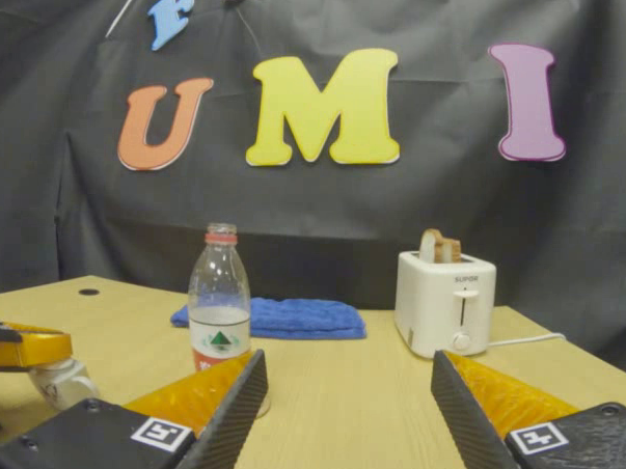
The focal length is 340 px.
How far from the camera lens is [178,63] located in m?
0.86

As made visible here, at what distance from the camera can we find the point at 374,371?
16.92 inches

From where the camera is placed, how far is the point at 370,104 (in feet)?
2.17

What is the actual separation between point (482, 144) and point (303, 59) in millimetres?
487

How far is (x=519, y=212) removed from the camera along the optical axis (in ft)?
1.89

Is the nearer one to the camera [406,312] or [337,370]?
[337,370]

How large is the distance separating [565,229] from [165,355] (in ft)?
2.53

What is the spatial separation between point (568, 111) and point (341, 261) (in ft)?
2.02

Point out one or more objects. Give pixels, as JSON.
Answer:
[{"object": "small white teapot", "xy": [60, 382]}]

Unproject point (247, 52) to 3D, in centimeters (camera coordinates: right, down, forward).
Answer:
(-19.8, -55.7, 77.3)

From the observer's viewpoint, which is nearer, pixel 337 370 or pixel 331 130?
pixel 337 370

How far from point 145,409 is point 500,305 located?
74.6 cm

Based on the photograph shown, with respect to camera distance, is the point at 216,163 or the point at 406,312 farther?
the point at 216,163

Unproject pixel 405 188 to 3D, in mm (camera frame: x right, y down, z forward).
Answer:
(186, -105, 648)

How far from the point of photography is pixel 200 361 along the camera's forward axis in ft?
1.00

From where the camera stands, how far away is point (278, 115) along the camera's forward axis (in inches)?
29.08

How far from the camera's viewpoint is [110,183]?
0.89 m

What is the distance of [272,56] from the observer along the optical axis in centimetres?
74.5
